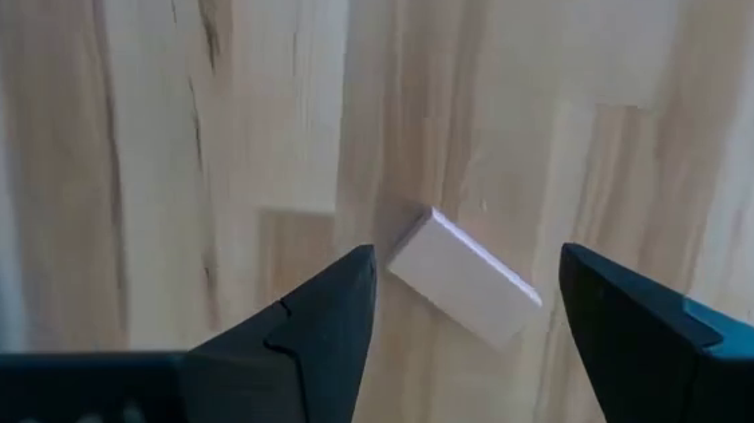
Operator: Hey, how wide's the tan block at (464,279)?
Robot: 3.2 cm
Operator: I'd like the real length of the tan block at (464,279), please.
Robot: 6.4 cm
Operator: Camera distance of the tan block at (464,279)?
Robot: 18.1 cm
